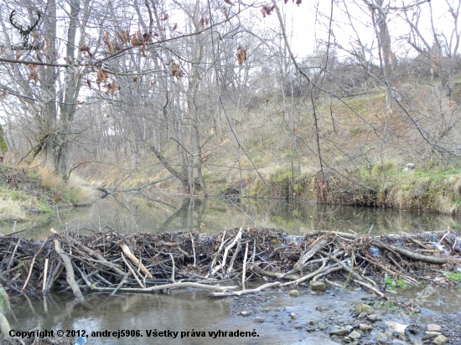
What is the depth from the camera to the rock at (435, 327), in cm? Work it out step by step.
Edges: (427, 327), (441, 328)
Physical size across the line of sight ~ 15.2 cm
Size in pixels = sqrt((441 - 427)**2 + (328 - 327)**2) = 14 px
Focal length ~ 390 px
Distance = focal length * physical size / size in pixels = 390 * 15.2 / 14 = 423.4 cm
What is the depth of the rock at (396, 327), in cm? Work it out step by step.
Edges: (384, 322), (406, 328)
Physical size across the line of sight ~ 23.6 cm
Size in pixels = sqrt((406 - 384)**2 + (328 - 322)**2) = 23 px
Distance = focal length * physical size / size in pixels = 390 * 23.6 / 23 = 400.2 cm
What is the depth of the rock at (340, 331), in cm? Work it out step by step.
Edges: (330, 335), (353, 328)
Physical size across the line of sight ~ 26.1 cm
Size in pixels = sqrt((353 - 330)**2 + (335 - 328)**2) = 24 px
Distance = focal length * physical size / size in pixels = 390 * 26.1 / 24 = 424.1 cm
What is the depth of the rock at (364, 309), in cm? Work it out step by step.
Edges: (355, 310), (373, 309)
Physical size across the line of sight ~ 21.5 cm
Size in pixels = sqrt((373 - 355)**2 + (310 - 309)**2) = 18 px
Distance = focal length * physical size / size in pixels = 390 * 21.5 / 18 = 465.8 cm
